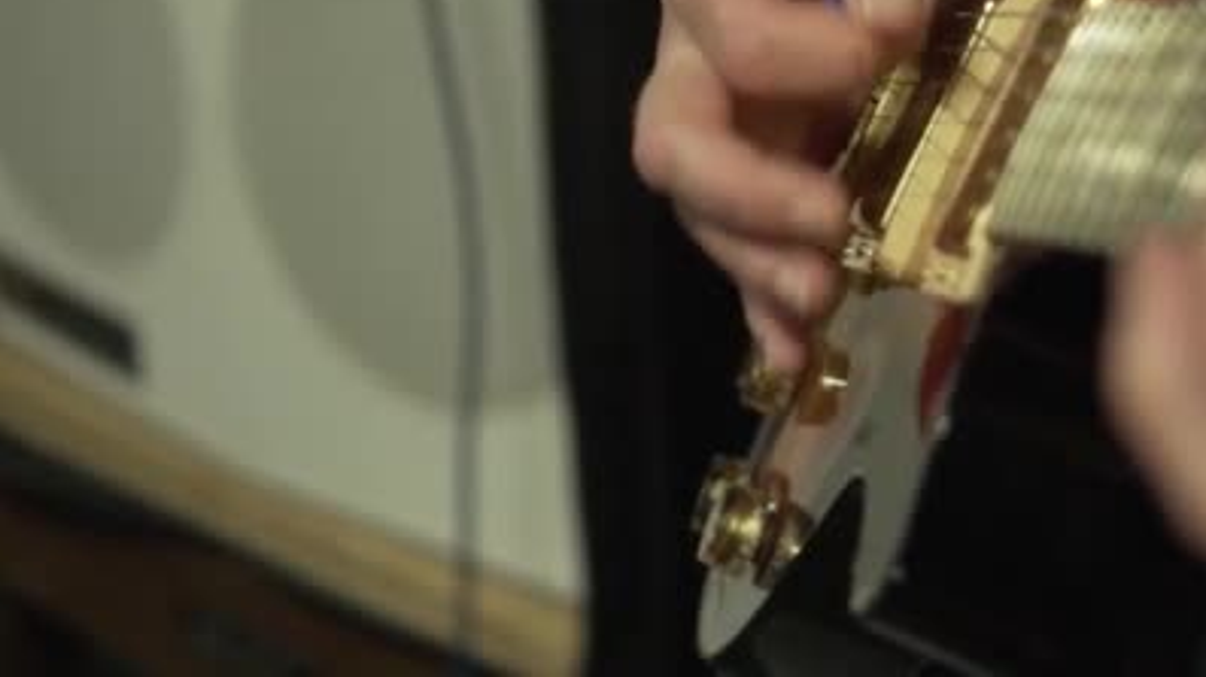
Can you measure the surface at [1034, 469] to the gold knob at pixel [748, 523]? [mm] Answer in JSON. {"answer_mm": 74}
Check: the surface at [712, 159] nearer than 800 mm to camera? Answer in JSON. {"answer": true}
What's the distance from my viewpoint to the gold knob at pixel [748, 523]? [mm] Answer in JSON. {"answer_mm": 633}
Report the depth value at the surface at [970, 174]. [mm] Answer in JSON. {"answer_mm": 584}
